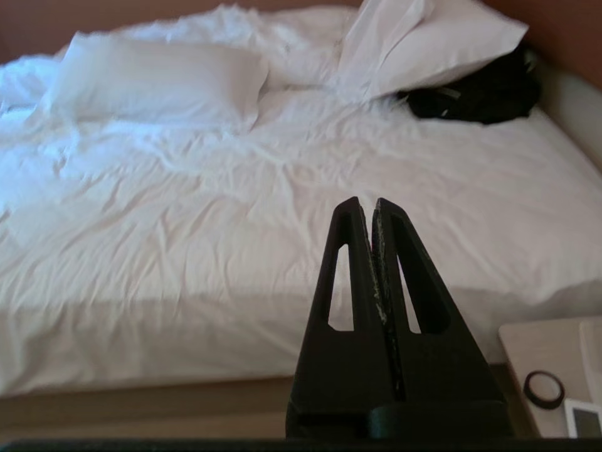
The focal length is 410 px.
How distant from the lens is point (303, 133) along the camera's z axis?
1238 mm

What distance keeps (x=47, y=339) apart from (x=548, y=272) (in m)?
0.996

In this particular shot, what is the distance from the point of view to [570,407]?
55.5 cm

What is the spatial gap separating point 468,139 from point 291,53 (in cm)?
77.1

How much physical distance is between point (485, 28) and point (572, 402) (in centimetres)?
101.9

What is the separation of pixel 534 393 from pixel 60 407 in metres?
1.220

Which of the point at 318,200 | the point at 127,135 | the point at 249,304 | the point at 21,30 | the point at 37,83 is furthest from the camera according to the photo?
the point at 21,30

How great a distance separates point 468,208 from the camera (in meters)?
0.854

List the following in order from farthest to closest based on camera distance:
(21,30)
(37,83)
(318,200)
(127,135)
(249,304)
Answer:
1. (21,30)
2. (37,83)
3. (127,135)
4. (318,200)
5. (249,304)

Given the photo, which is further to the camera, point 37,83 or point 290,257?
point 37,83

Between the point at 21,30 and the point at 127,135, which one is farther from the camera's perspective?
the point at 21,30

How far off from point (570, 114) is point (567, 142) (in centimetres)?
14.4

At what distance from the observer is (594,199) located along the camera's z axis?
0.834m

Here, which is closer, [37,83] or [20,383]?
[20,383]

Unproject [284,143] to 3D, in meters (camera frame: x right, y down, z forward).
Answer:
(-0.048, -0.244, 1.203)

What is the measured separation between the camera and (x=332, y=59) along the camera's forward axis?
1.493m

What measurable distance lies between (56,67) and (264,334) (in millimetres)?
1422

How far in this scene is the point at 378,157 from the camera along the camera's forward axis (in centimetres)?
107.3

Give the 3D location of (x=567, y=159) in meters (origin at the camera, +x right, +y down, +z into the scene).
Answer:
(0.692, -0.173, 0.983)

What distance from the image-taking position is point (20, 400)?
1.161 m

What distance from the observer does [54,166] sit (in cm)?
124.4

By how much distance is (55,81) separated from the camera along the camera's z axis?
152.1 cm

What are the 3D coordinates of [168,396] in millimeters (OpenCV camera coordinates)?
(-362, 467, 1145)
